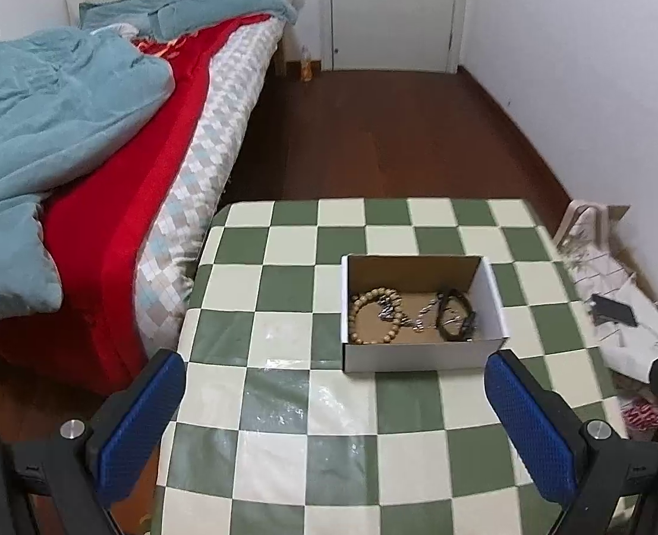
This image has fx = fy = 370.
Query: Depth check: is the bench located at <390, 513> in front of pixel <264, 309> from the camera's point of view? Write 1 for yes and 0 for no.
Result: 1
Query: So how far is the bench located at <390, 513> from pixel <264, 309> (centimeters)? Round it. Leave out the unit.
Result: 30
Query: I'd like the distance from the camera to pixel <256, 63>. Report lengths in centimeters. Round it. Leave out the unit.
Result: 115
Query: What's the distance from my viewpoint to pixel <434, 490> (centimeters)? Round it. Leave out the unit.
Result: 32
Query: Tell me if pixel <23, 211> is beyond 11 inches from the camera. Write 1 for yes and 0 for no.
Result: 1
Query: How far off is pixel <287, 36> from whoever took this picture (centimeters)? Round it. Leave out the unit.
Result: 198
